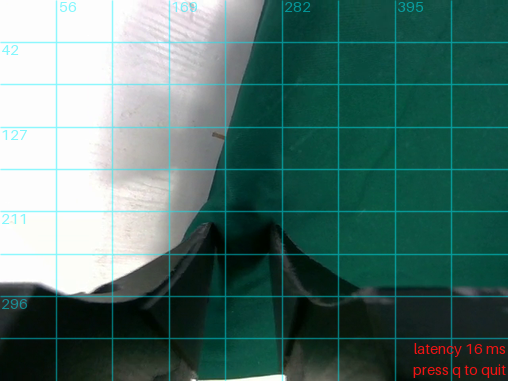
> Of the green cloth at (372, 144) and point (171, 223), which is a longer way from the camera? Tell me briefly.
Farther: point (171, 223)
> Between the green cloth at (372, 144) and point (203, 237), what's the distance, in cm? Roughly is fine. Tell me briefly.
Around 10 centimeters, point to point.
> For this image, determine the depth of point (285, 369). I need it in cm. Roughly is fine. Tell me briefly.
Point (285, 369) sits about 7 centimeters away.
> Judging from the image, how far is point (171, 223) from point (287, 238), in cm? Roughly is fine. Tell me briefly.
Estimated: 10 centimeters.
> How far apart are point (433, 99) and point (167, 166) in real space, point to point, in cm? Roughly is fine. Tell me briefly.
Straight line: 15 centimeters.
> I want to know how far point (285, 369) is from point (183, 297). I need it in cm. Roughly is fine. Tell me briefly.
Roughly 3 centimeters in a straight line.
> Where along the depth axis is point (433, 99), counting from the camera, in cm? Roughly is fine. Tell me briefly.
Roughly 17 centimeters from the viewpoint.
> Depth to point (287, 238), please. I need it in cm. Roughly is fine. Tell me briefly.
About 12 centimeters.
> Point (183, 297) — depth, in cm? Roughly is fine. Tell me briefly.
Its depth is about 9 centimeters.
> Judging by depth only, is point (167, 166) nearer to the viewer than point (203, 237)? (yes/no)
no
